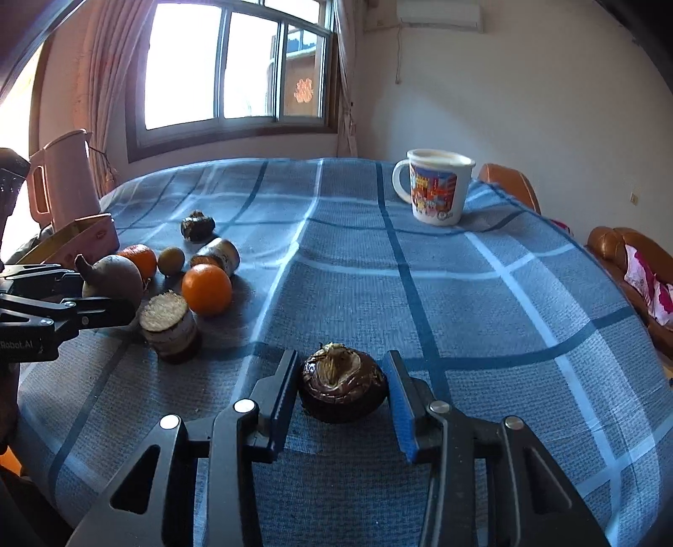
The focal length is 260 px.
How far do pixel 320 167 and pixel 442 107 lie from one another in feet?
7.115

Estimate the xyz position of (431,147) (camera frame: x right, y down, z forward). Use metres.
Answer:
(0.849, -1.313, 2.017)

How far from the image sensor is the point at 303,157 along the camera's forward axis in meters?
1.892

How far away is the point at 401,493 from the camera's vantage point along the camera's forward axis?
0.080m

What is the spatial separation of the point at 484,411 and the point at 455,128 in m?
2.450

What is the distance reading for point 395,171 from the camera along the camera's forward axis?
14.40 inches

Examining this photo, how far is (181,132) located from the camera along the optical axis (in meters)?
1.041

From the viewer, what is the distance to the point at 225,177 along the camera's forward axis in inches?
16.10

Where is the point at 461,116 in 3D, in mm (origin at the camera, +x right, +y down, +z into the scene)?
(1073, -1526, 1708)

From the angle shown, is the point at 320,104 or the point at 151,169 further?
the point at 320,104

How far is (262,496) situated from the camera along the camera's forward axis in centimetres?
7.5

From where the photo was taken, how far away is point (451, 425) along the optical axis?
0.063m

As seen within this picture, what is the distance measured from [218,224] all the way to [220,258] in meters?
0.161

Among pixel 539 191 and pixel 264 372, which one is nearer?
pixel 264 372

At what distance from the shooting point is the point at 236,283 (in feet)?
0.643

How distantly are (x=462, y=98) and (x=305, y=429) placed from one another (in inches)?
100.15

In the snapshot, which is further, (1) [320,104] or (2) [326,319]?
(1) [320,104]

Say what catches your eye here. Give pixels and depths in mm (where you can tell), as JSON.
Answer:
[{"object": "pink jug", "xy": [63, 181]}, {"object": "blue checked cloth", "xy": [421, 295], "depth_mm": 198}, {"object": "printed white mug", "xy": [435, 192], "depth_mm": 308}]
